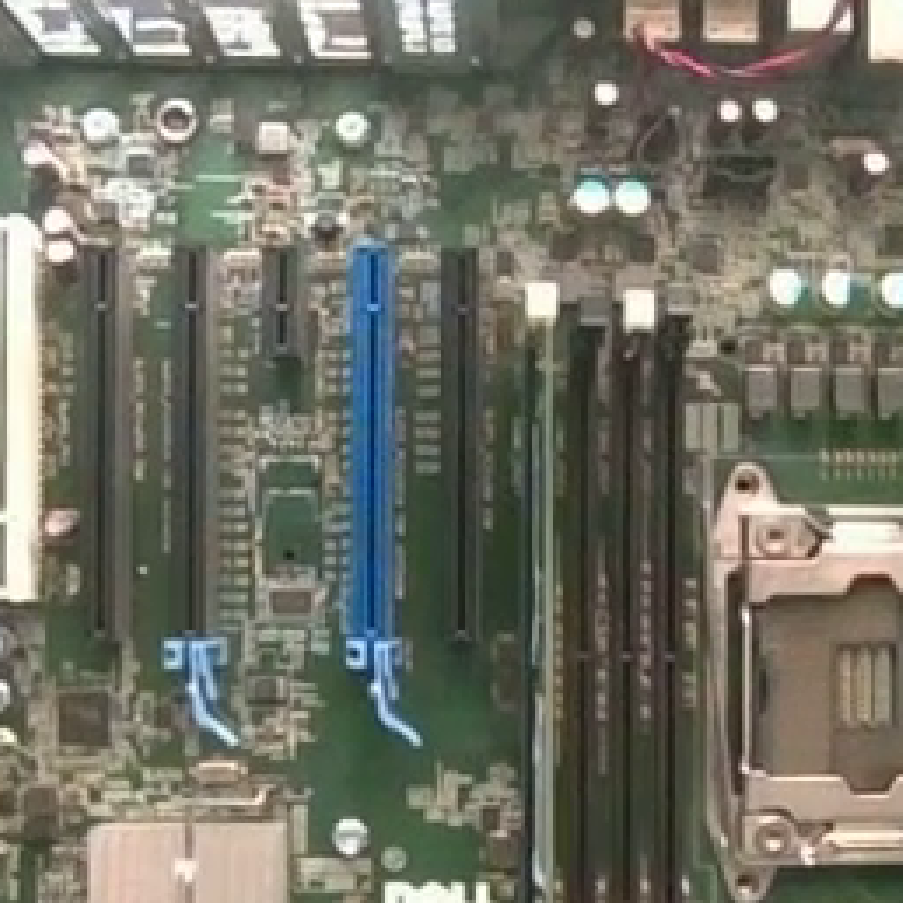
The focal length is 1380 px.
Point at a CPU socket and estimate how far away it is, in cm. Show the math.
Position in the image: (873, 733)
Opposite edges: (873, 505), (873, 866)
Size in pixels = 866 - 505 = 361 px
Actual size ≈ 8.5 cm
Distance from the camera = focal length · actual size / size in pixels = 1380 · 8.5 / 361 = 32.5 cm
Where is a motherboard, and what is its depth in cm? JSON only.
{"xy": [498, 523], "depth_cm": 32.5}
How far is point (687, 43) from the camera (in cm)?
31.8
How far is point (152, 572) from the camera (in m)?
0.321
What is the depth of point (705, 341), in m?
0.328
